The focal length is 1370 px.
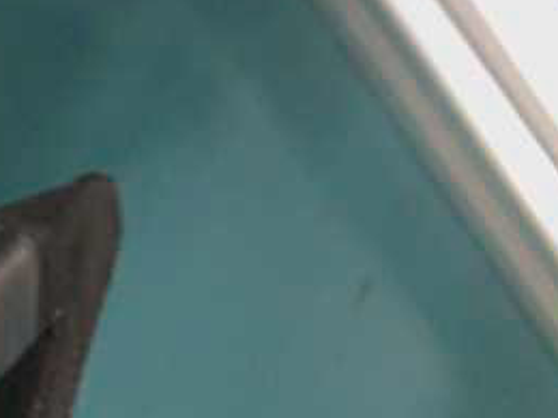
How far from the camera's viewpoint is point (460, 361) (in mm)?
293

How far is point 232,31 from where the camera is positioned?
304 mm

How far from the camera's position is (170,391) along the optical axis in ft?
0.906

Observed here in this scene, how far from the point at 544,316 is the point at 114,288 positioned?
0.304ft

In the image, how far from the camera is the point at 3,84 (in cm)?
28.6

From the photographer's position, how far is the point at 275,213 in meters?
0.293

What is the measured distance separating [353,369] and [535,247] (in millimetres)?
47

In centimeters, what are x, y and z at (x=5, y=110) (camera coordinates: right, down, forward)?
(-5.6, -2.0, 28.5)

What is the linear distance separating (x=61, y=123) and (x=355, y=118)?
0.212ft

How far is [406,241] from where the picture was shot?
0.979ft

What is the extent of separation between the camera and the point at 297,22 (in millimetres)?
309

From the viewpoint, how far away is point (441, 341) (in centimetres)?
29.3

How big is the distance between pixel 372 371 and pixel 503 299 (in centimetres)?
3.5

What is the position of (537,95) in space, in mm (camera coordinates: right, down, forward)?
(57, -25, 298)

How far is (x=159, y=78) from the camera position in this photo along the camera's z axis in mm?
295

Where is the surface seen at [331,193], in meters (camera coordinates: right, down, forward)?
(0.011, -0.003, 0.298)

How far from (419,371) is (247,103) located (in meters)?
0.069
